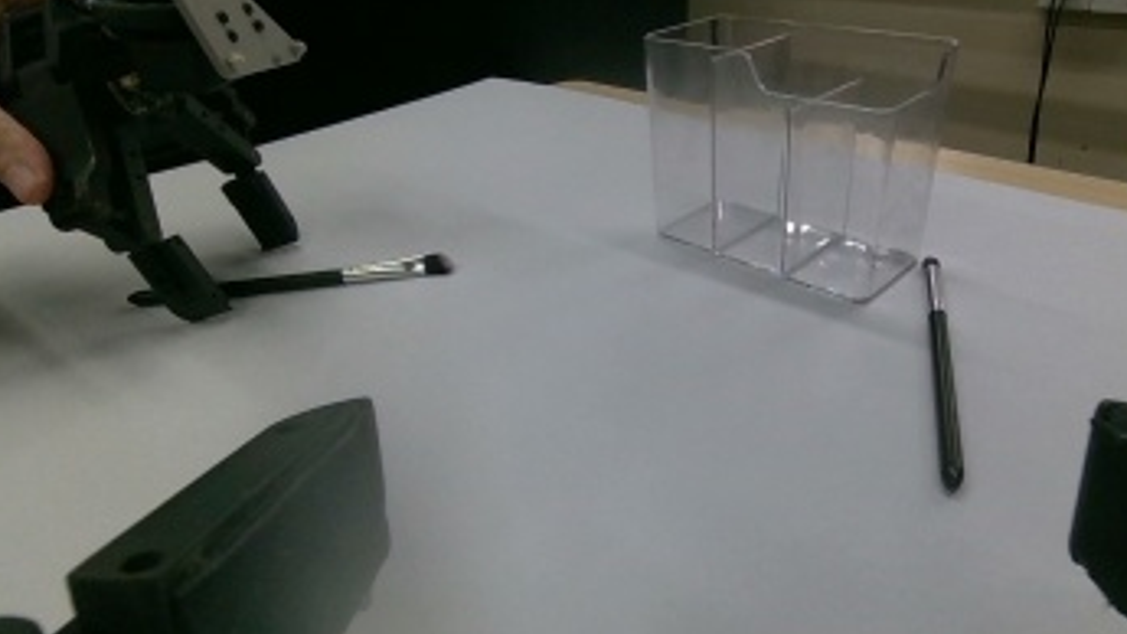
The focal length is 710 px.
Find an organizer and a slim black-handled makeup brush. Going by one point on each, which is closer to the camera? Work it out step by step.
Organizer: pixel (795, 106), depth ≈ 28.6 cm
Slim black-handled makeup brush: pixel (429, 266), depth ≈ 36.1 cm
Depths: 28.6 < 36.1
Answer: organizer
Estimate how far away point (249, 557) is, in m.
0.061
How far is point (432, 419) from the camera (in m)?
0.267
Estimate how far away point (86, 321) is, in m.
0.342
